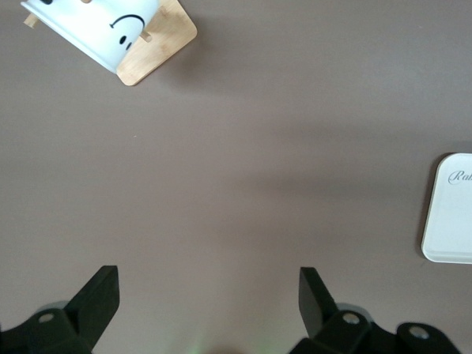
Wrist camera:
Tell me whether the jaws would still fall short of the cup once pushed 6 inches along their axis. True or false? false
Sideways distance, fingertips to the cup? left by 3.9 inches
